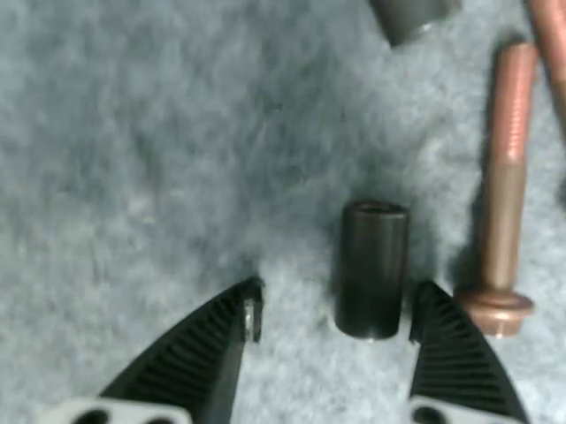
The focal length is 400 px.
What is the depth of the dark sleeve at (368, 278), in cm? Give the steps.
Real size ≈ 3.6 cm
Edges: (362, 339), (377, 201)
Size in the image = sqrt((377 - 362)^2 + (339 - 201)^2) = 139 px
Depth = focal length * real size / size in the image = 400 * 3.6 / 139 = 10.4 cm
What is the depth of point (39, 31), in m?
0.098
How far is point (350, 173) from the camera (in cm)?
10.8
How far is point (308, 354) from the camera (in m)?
0.120
